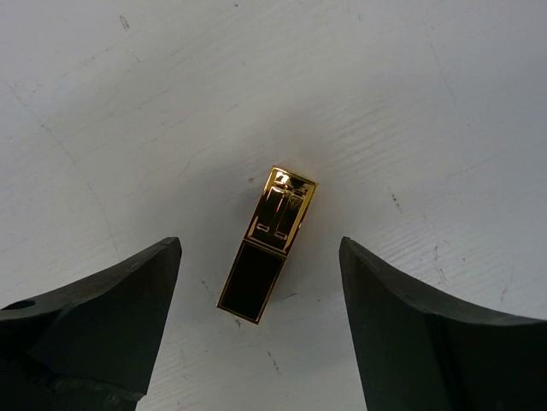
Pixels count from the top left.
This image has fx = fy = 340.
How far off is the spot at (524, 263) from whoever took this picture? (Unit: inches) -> Approximately 6.5 inches.
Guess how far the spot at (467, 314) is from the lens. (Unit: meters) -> Approximately 0.069 meters.
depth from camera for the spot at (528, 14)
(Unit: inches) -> I'd estimate 6.0 inches.
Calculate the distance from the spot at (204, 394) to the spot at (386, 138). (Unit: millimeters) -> It comes to 171 millimeters.
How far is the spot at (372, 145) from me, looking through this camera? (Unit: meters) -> Around 0.165 meters.
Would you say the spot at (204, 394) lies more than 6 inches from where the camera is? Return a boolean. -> true
